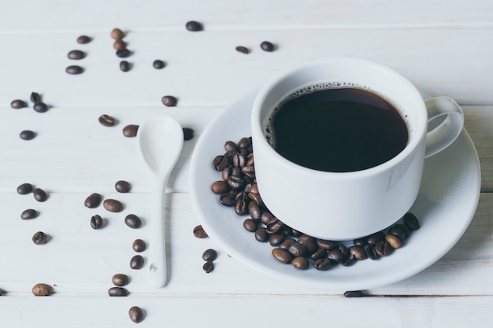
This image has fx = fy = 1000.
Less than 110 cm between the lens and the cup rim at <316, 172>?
yep

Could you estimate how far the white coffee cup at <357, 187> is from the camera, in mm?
The camera is 466 mm from the white coffee cup at <357, 187>.

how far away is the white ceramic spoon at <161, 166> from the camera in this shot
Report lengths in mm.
I'd say 575 mm.

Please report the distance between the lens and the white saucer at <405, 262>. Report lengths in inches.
It's 19.2 in away.

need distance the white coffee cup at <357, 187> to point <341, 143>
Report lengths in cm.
Around 3.8 cm, point to point.

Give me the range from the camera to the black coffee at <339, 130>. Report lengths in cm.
The depth is 50.4 cm.

